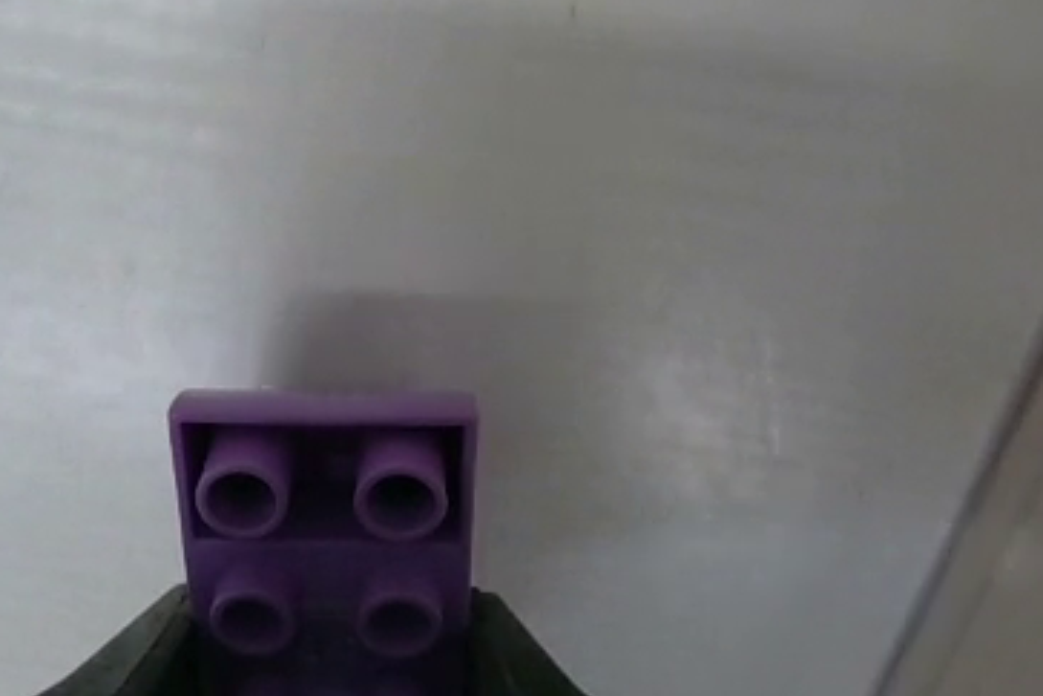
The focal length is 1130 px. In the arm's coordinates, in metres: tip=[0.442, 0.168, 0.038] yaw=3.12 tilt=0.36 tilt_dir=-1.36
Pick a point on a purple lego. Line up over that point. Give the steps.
Purple lego: at (328, 596)
Going straight down, the gripper lands at: (334, 614)
Offset right in the picture ≈ 0.003 m
Offset up in the picture ≈ 0.016 m
Picture right, in the arm's axes = (cos(yaw), sin(yaw)) = (cos(3.12), sin(3.12)) = (-1.000, 0.022)
Picture up, in the arm's axes = (-sin(yaw), cos(yaw)) = (-0.022, -1.000)
Move = offset right × picture right + offset up × picture up = 0.003 × (-1.000, 0.022) + 0.016 × (-0.022, -1.000) = (-0.003, -0.016) m
Goal = tip + move = (0.442, 0.168) + (-0.003, -0.016) = (0.439, 0.152) m
Distance to move = √((-0.003)² + (-0.016)²) = 0.016 m
Lined up before moving (within 0.02 m)? 0.016 < 0.02, so yes
